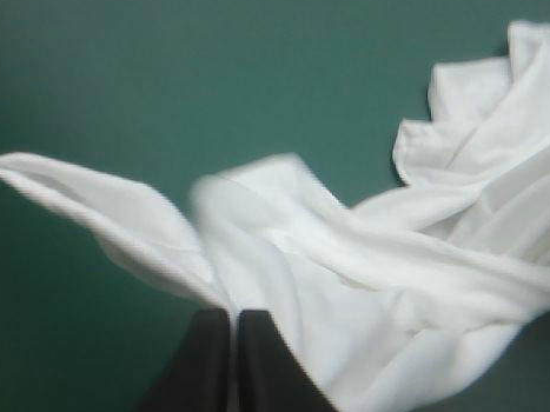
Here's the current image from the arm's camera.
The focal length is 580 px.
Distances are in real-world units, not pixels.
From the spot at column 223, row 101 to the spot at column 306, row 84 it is 6.6 cm.
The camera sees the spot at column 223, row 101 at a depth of 45.1 cm.
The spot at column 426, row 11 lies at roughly 46.9 cm from the camera.
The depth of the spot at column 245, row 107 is 44.9 cm.
